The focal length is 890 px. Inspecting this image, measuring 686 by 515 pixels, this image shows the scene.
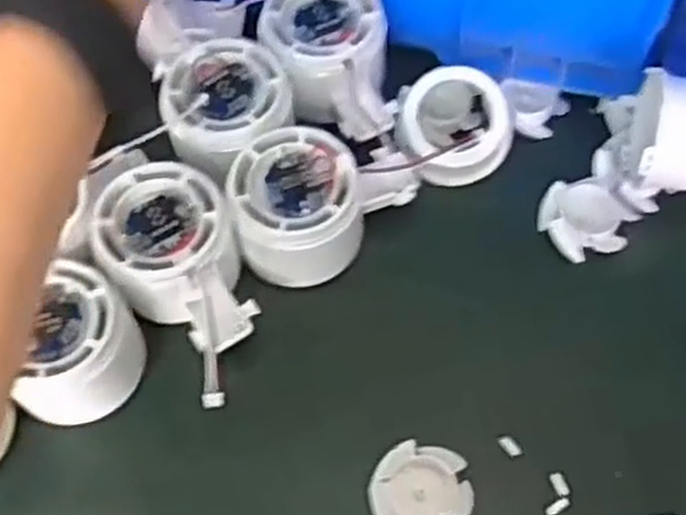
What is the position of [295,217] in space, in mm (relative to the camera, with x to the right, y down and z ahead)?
(-20, -17, 382)

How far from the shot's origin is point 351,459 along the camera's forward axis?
0.391m

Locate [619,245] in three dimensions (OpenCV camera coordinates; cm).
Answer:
(13.0, -0.6, 41.9)

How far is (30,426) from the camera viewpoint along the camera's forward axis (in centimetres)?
38.2

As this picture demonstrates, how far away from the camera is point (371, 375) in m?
0.402

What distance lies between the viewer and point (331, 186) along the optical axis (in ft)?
1.262

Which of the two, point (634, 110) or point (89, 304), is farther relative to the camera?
point (634, 110)

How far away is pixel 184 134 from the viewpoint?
407 millimetres

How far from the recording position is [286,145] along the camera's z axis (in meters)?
0.395

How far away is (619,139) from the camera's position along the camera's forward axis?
436 millimetres

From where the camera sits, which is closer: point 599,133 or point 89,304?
point 89,304

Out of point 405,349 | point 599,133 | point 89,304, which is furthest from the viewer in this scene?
point 599,133

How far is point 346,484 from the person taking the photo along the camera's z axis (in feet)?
1.275

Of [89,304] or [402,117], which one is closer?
[89,304]

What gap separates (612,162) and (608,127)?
2.4cm

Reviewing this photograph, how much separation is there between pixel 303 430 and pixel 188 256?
0.305 ft

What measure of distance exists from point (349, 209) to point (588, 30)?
0.155m

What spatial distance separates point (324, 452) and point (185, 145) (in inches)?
6.00

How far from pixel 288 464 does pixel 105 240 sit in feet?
0.411

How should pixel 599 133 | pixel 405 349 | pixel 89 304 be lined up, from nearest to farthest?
pixel 89 304, pixel 405 349, pixel 599 133

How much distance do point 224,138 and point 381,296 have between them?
10.0 centimetres

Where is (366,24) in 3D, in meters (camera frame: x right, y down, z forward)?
(0.011, -0.110, 0.427)

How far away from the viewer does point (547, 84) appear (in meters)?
0.446
